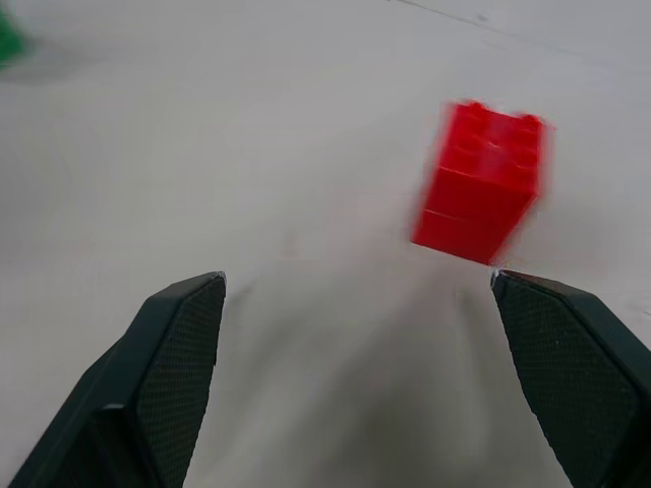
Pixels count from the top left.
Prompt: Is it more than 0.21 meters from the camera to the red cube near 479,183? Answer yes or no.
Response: No

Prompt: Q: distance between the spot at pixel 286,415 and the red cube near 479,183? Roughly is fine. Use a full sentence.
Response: The straight-line distance between the spot at pixel 286,415 and the red cube near 479,183 is 0.08 meters.

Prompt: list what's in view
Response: red toy brick, two dark gripper fingers, blurry green object, pale surface

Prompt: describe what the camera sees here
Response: A red toy brick sits on a pale surface beyond two dark gripper fingers, with a blurry bit of something green at the top left.

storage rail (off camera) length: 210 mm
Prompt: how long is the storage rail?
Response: The storage rail is 210 mm long.

